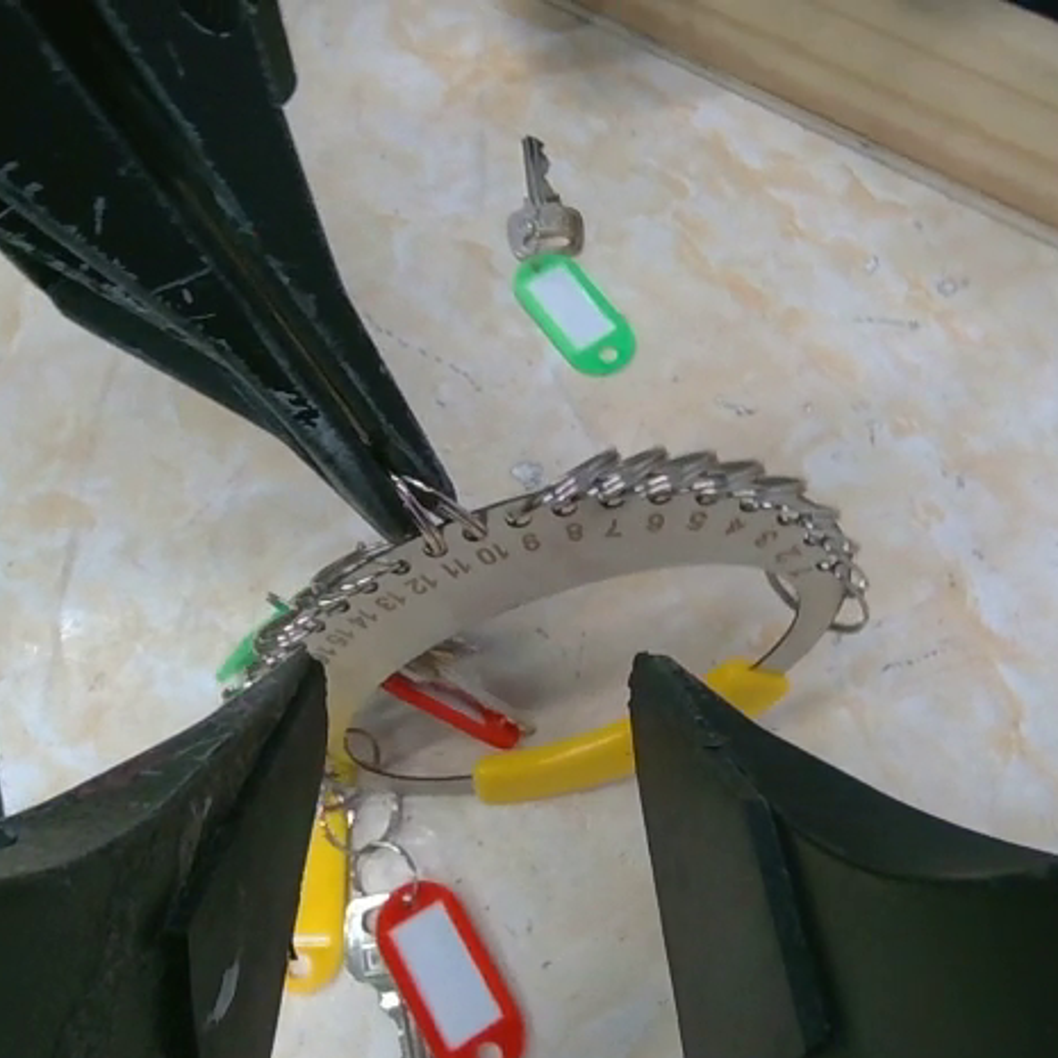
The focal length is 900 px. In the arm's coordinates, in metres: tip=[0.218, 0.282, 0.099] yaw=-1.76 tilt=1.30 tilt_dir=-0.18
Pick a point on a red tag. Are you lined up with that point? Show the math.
Red tag: pixel (449, 979)
Spot straight below the gripper: (500, 763)
Offset right in the image ≈ -0.013 m
Offset up in the image ≈ -0.048 m
Image right, in the arm's axes = (cos(yaw), sin(yaw)) = (cos(-1.76), sin(-1.76)) = (-0.188, -0.982)
Image up, in the arm's axes = (-sin(yaw), cos(yaw)) = (0.982, -0.188)
Move = offset right × image right + offset up × image up = -0.013 × (-0.188, -0.982) + (-0.048) × (0.982, -0.188) = (-0.045, 0.022) m
New position = tip + move = (0.218, 0.282) + (-0.045, 0.022) = (0.173, 0.304) m
Length of the move = √((-0.045)² + 0.022²) = 0.050 m
Lined up (within 0.02 m)? 0.050 ≥ 0.02, so no
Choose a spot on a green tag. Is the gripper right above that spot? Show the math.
Green tag: pixel (556, 290)
Spot straight below the gripper: (500, 763)
Offset right in the image ≈ 0.017 m
Offset up in the image ≈ 0.149 m
Image right, in the arm's axes = (cos(yaw), sin(yaw)) = (cos(-1.76), sin(-1.76)) = (-0.188, -0.982)
Image up, in the arm's axes = (-sin(yaw), cos(yaw)) = (0.982, -0.188)
Move = offset right × image right + offset up × image up = 0.017 × (-0.188, -0.982) + 0.149 × (0.982, -0.188) = (0.143, -0.045) m
New position = tip + move = (0.218, 0.282) + (0.143, -0.045) = (0.361, 0.237) m
Length of the move = √(0.143² + (-0.045)²) = 0.150 m
Lined up (within 0.02 m)? 0.150 ≥ 0.02, so no
